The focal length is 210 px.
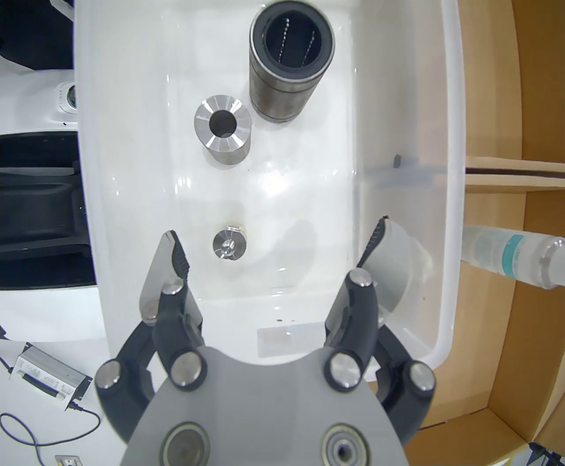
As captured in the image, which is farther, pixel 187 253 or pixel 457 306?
pixel 457 306

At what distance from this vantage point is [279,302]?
213mm

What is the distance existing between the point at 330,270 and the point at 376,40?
20.4cm

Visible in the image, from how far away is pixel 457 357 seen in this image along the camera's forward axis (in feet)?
0.797

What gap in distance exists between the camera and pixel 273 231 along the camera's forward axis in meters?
0.202

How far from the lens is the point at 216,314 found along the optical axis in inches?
8.10

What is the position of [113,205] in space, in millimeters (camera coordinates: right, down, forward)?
(-91, -9, 115)

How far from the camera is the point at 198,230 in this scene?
19.4 centimetres

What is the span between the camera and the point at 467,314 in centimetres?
23.6

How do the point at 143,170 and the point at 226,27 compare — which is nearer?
the point at 143,170

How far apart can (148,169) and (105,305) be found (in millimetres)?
102

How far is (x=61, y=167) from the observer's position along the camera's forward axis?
1.610 ft

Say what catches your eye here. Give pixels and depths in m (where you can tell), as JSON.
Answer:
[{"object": "clear bin", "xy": [450, 132]}, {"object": "bigger dark cylinder", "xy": [289, 62]}, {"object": "small metal plug", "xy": [229, 247]}, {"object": "short metal sleeve", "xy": [223, 130], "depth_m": 0.147}]

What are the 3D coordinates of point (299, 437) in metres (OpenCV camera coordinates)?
(0.005, 0.049, 0.045)

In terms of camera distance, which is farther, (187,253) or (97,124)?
(187,253)

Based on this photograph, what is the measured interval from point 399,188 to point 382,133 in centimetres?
4.8

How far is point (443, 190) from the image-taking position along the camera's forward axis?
11.6cm

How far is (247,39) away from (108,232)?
0.192 meters
